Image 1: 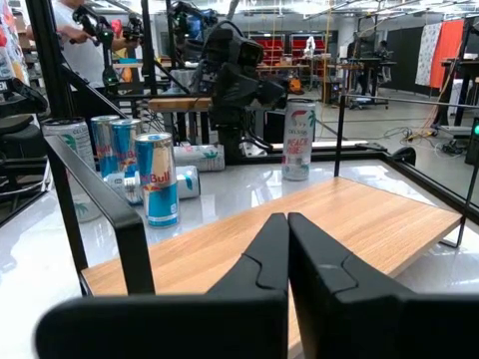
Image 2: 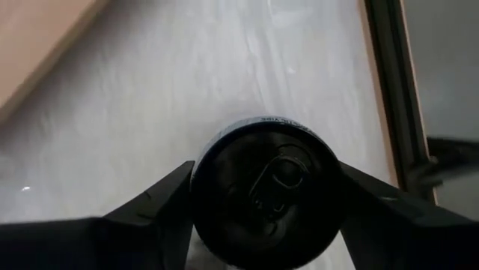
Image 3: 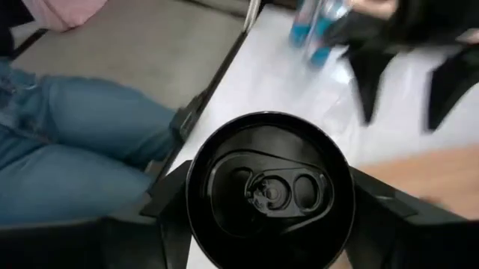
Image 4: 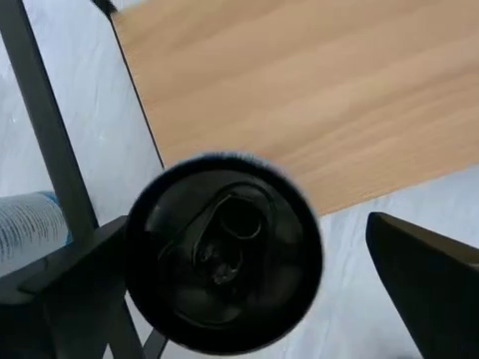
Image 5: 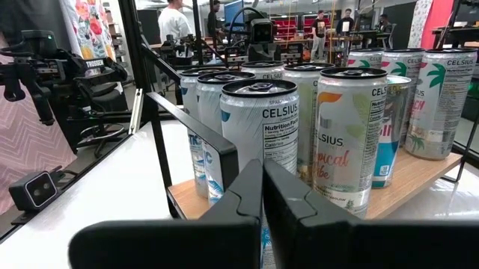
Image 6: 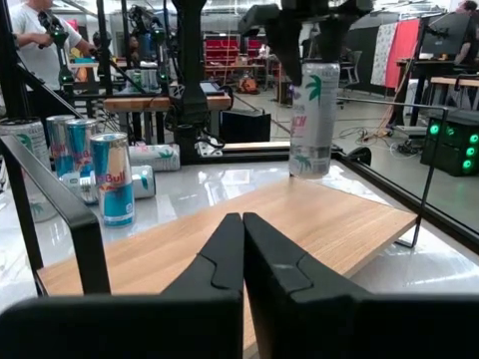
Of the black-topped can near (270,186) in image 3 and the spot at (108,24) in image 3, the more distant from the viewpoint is the spot at (108,24) in image 3.
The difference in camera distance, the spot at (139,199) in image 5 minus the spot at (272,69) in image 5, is 11.6 cm.
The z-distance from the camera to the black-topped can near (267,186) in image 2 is 8.8 cm.
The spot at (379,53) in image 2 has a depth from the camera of 22.4 cm.
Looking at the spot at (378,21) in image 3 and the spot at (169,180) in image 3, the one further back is the spot at (378,21) in image 3.
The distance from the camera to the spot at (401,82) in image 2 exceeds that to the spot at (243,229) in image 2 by 13.2 cm.
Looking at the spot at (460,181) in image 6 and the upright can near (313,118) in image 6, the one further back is the spot at (460,181) in image 6.
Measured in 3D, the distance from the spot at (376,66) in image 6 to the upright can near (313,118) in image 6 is 418.6 cm.
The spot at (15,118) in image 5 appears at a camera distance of 193.7 cm.
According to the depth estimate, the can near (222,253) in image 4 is 8.4 cm from the camera.
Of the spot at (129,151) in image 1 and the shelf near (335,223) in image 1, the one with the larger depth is the spot at (129,151) in image 1.
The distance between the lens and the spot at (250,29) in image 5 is 57.2 cm.
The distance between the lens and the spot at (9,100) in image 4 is 28.2 cm.
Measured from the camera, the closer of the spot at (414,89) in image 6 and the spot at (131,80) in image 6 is the spot at (131,80) in image 6.
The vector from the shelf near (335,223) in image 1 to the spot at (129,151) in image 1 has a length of 40.8 cm.
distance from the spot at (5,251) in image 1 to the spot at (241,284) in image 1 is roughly 46.9 cm
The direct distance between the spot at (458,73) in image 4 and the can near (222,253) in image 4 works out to 22.5 cm.
